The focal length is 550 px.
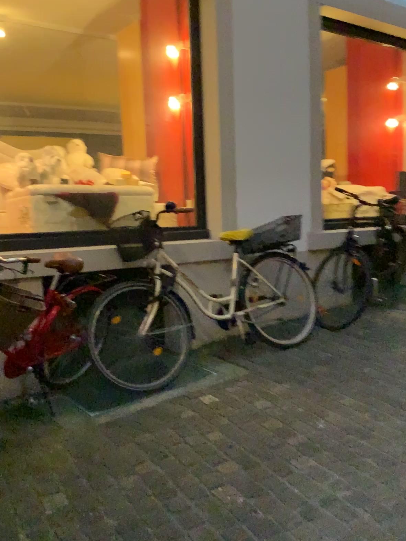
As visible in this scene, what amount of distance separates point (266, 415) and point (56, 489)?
3.79 ft

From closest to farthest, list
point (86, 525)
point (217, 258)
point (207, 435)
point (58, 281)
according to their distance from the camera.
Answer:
point (86, 525) → point (207, 435) → point (58, 281) → point (217, 258)

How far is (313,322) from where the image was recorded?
4.30m

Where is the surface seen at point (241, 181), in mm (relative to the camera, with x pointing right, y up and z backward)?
(297, 699, -4300)

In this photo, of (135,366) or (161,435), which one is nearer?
(161,435)

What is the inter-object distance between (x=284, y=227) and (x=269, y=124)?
1.05m

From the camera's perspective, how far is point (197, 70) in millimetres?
4198

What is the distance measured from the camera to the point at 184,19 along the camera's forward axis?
4321 millimetres

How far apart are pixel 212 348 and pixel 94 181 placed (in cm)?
149

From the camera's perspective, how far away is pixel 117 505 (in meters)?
2.15

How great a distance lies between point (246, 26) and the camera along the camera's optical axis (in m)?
4.30

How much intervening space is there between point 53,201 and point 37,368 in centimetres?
117

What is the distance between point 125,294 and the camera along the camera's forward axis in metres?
3.50

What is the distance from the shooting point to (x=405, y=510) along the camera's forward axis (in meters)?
2.05

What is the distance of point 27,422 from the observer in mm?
2898

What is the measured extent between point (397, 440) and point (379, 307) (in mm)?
2468

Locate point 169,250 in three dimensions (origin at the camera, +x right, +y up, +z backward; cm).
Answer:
(-25, 15, -401)

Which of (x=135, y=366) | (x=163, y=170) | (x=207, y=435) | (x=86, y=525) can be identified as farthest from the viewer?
(x=163, y=170)

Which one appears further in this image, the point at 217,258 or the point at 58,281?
the point at 217,258

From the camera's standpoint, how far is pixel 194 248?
4024 mm

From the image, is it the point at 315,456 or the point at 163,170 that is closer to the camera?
the point at 315,456

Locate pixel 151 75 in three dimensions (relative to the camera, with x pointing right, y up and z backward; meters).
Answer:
(-0.46, 1.71, -4.81)

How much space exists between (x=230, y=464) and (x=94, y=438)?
0.74 meters
